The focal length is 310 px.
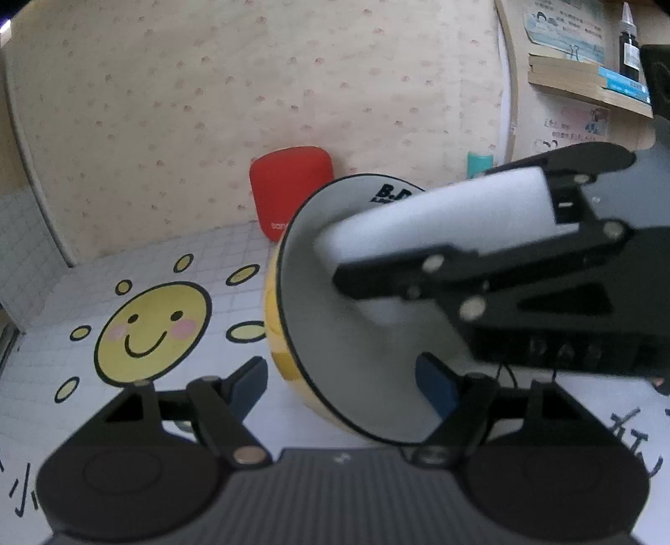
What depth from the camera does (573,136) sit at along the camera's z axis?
27.2 centimetres

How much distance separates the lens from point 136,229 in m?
0.324

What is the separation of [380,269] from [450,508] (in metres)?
0.092

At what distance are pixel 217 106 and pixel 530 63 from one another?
319 mm

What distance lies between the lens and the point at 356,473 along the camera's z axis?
5.5cm

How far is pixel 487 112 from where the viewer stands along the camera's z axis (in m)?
0.277

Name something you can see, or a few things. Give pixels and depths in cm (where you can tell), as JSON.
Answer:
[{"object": "bowl", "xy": [335, 336]}, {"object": "smiling sun drawing", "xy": [151, 327], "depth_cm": 22.3}, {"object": "red cylinder", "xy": [289, 189], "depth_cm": 25.2}, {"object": "white sponge block", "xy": [440, 218], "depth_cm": 10.9}]

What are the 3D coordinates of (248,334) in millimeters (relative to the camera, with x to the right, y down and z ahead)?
(-64, 34, 211)

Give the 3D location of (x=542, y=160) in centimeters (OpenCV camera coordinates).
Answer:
(10.0, -6.2, 12.5)

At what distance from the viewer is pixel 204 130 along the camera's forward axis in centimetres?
26.9

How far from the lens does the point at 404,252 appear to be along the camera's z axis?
11.9 cm

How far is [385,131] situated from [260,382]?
10.63 inches

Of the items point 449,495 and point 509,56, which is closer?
point 449,495

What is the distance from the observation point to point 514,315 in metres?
0.074

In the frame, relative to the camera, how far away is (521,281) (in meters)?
0.085

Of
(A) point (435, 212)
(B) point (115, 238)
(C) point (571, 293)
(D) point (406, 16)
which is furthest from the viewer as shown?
(B) point (115, 238)

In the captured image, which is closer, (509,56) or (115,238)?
(509,56)

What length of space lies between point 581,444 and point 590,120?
40.0cm
